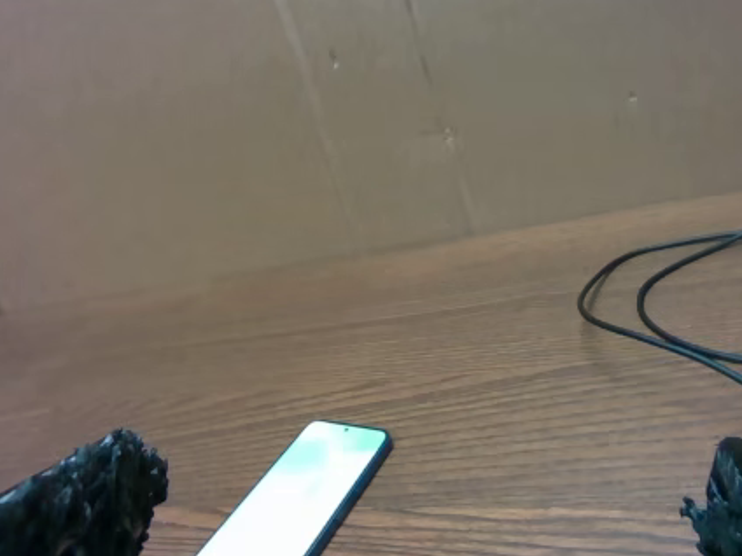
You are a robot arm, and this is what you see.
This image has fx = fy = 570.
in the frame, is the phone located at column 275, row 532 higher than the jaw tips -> No.
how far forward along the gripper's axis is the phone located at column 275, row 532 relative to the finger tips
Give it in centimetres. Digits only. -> 16.3
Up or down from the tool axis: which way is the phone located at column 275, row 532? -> down
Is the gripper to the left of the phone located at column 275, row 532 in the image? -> No.
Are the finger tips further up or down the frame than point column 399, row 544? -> Up.
